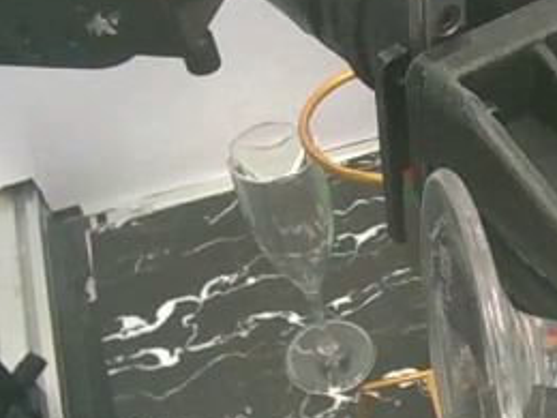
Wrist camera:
Tell me the distance from the camera to point (275, 367).
=> About 0.722 m from the camera.
I'm trying to figure out if point (339, 273) or point (502, 5) is closer to the camera. Which?
=> Point (502, 5) is in front.
At what distance from the camera does point (326, 326) appear?
=> Maybe 0.732 m.
distance camera point (63, 166)
=> Approximately 0.904 m.
Quick one: depth of point (1, 260)?
=> 0.853 m or so.
What's the distance to point (290, 80) from the camera position?
=> Roughly 0.882 m from the viewpoint.
what is distance between point (63, 166) and point (326, 326)
=> Roughly 0.306 m in a straight line.
